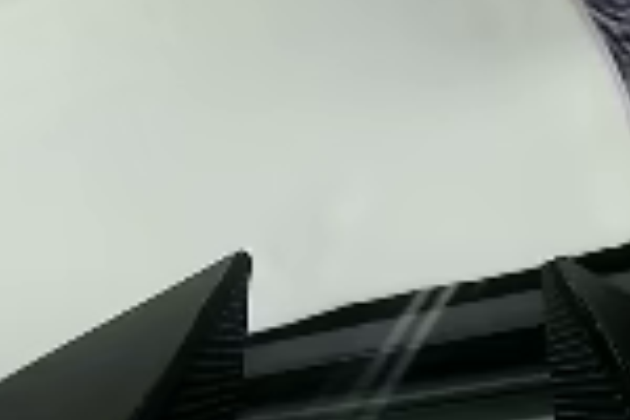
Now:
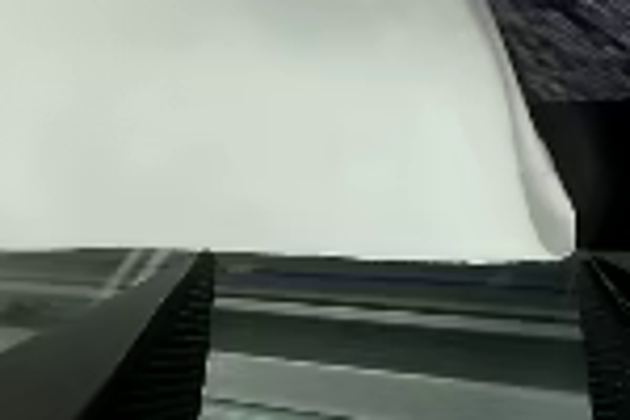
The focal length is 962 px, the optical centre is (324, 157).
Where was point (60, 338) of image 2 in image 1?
on the gripper
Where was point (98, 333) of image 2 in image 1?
on the gripper
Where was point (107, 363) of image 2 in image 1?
on the gripper
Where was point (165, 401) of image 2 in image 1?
on the gripper
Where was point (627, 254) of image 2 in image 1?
out of view
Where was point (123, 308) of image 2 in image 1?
on the gripper
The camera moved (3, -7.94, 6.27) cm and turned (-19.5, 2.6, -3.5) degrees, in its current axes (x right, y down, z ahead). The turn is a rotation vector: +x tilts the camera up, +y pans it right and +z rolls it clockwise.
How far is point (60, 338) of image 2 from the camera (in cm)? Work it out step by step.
Same point in image 1: it moves with the camera, so can't triangulate
Depth: about 13.4 cm
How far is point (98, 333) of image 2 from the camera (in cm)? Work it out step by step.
Same point in image 1: it moves with the camera, so can't triangulate
Depth: about 13.8 cm
